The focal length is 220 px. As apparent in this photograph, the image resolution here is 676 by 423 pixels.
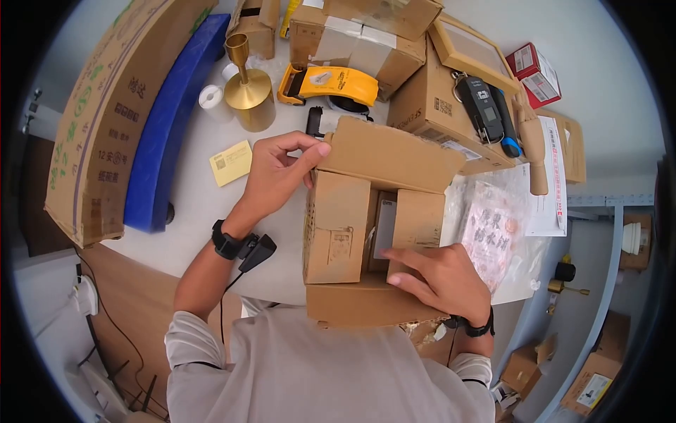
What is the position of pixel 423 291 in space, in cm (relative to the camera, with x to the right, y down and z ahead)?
(10.0, 9.8, 23.6)

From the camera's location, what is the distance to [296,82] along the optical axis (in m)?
0.33

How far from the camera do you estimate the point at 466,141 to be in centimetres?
26.1

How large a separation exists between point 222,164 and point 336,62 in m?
0.25

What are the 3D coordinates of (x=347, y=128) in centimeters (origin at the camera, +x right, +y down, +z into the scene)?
(0.8, -9.0, 22.7)

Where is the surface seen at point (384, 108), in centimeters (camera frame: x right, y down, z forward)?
(8.7, -20.2, 39.0)

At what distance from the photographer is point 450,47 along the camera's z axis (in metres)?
0.21

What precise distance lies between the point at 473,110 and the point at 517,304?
0.86 m

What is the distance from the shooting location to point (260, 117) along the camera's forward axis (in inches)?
12.32

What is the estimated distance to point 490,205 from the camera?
37.3 centimetres

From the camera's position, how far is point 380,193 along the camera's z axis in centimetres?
37.6

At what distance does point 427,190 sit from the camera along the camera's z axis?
11.96 inches

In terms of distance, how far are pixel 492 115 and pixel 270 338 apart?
18.02 inches

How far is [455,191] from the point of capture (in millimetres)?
418

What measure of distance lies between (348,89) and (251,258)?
29.2cm

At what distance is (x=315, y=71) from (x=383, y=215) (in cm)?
27.2

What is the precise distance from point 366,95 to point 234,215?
0.856 ft

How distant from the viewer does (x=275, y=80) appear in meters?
0.33
